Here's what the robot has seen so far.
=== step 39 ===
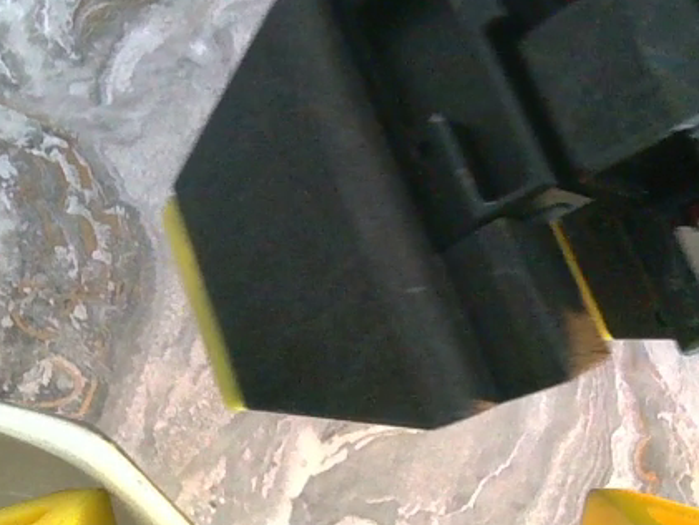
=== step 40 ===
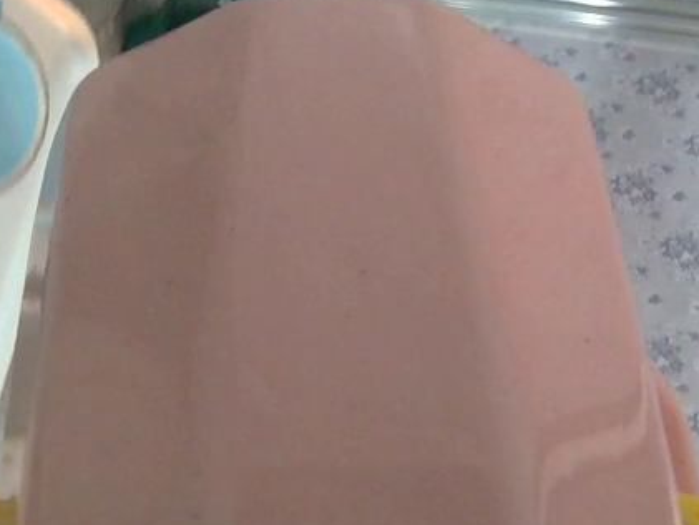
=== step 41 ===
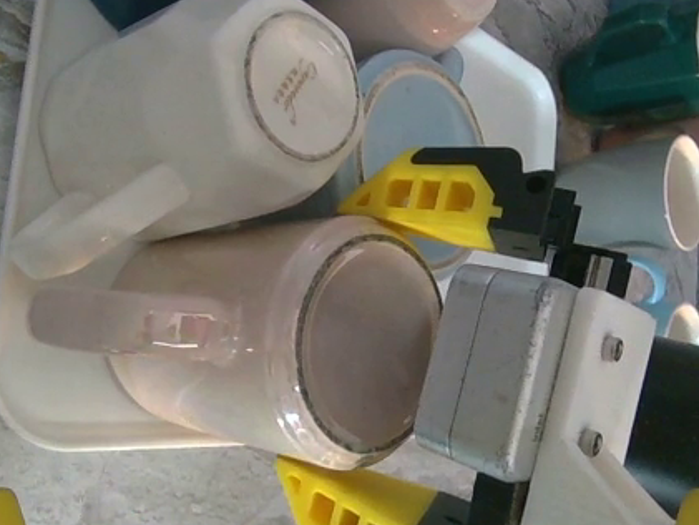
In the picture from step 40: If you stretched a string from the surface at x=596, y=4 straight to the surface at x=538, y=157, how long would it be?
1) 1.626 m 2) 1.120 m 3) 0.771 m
3) 0.771 m
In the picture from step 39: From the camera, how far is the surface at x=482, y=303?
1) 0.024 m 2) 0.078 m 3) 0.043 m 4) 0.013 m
2) 0.078 m
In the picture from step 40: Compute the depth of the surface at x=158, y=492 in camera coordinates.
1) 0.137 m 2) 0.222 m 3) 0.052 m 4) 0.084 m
3) 0.052 m
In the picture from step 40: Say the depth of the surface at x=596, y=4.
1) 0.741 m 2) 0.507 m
1) 0.741 m
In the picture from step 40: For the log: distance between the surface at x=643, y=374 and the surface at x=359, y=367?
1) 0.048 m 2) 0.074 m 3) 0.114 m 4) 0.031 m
4) 0.031 m
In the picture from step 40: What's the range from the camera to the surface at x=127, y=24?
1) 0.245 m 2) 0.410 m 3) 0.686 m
2) 0.410 m
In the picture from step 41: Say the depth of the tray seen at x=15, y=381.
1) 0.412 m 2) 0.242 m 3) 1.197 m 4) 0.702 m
2) 0.242 m
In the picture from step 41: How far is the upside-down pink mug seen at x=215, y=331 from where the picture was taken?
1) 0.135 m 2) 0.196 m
2) 0.196 m
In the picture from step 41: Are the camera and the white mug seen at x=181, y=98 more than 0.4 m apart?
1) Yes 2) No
2) No
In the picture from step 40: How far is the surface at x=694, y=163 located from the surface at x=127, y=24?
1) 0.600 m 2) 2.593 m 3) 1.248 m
1) 0.600 m
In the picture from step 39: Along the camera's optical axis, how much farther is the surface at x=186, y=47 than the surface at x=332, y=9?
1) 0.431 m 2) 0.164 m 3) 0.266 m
2) 0.164 m
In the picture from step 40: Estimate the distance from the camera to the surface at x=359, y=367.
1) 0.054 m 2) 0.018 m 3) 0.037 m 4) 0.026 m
1) 0.054 m
